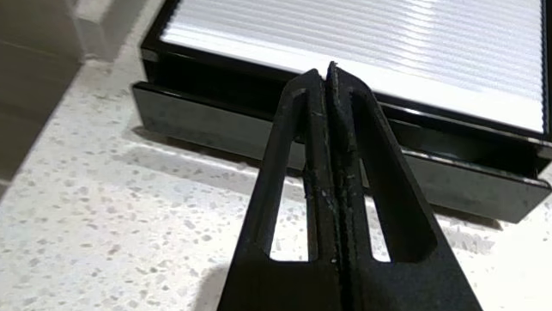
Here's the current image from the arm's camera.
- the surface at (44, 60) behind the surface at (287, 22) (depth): 8 cm
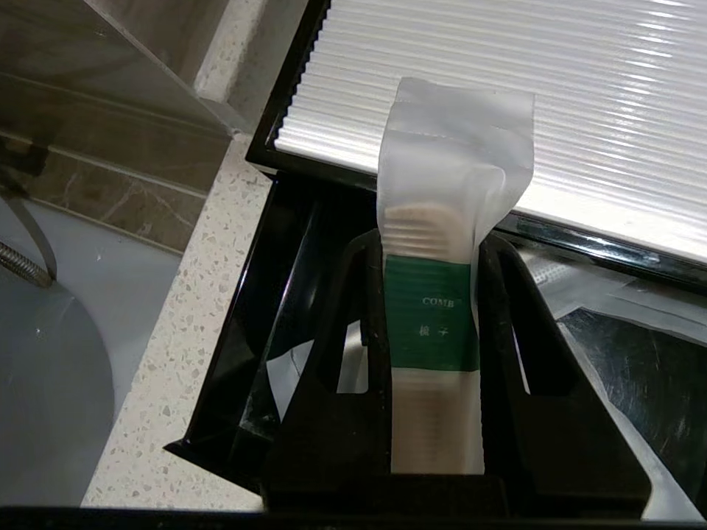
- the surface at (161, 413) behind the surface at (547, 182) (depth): 10 cm
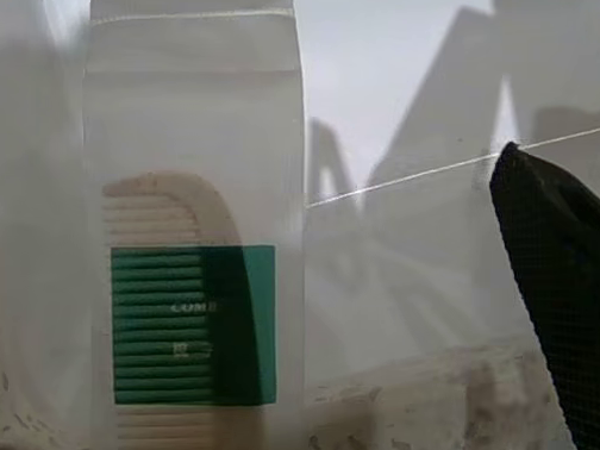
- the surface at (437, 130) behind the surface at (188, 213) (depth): 15 cm
